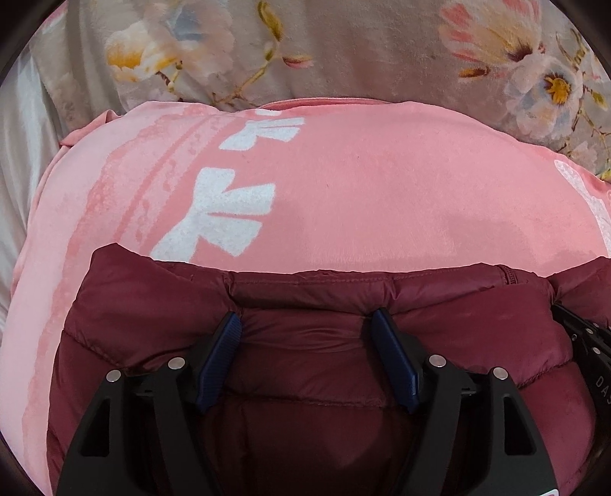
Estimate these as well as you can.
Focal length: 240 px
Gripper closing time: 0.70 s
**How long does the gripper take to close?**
0.70 s

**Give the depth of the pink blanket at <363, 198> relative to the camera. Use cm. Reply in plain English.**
From where the picture was taken, the pink blanket at <363, 198> is about 19.4 centimetres away.

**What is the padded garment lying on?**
It is lying on a pink fabric with white bow shapes.

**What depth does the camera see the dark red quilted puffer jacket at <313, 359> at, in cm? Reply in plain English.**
Seen from the camera, the dark red quilted puffer jacket at <313, 359> lies at a depth of 10.6 centimetres.

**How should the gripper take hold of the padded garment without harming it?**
Pinch a fold of the fabric gently and lift slowly so the thin shell doesn't snag or tear.

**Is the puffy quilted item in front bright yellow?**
No, the puffy quilted item is a dark red, maroon colour.

